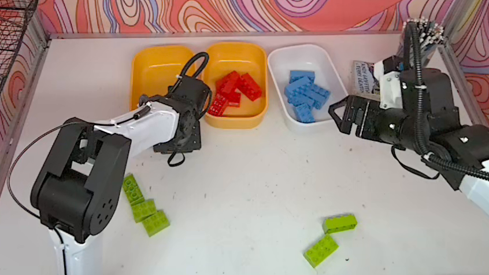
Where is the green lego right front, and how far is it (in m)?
(319, 252), 0.833 m
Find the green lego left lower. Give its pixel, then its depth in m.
(157, 223), 0.868 m
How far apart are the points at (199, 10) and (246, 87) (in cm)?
30.4
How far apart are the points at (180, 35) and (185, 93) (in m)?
0.49
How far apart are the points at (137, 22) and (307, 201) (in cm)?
70.0
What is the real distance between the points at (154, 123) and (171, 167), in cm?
20.9
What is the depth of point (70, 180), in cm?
52.9
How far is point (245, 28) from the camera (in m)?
1.28
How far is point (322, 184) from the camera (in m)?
0.94
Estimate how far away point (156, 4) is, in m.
1.21
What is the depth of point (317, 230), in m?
0.88
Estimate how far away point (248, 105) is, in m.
1.08
